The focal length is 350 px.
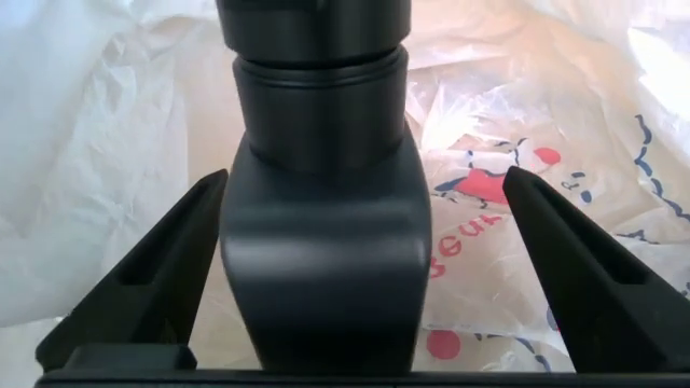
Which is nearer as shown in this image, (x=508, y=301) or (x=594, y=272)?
(x=594, y=272)

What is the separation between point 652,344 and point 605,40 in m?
0.185

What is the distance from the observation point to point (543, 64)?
223 millimetres

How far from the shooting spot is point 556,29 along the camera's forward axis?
0.202 metres

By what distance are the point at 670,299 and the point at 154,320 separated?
4.05 inches

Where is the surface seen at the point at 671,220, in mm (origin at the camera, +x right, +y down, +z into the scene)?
(182, 15, 195)

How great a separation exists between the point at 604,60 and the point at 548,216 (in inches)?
6.28

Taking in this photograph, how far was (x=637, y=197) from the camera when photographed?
20.9 cm

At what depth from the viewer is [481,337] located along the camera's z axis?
15.3cm

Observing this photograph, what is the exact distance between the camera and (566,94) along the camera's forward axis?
0.229 m

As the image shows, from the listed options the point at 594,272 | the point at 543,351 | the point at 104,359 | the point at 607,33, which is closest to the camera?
the point at 104,359

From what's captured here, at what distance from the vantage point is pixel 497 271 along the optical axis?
0.176m

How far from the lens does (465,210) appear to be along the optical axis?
0.682 feet

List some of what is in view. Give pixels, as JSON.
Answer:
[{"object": "dark bottle", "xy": [323, 216]}, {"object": "printed bag", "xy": [540, 129]}]

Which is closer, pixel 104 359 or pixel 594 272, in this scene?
pixel 104 359

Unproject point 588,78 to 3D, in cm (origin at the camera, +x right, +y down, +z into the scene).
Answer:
(15.0, -7.1, 21.5)

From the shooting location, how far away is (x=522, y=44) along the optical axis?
0.711 feet
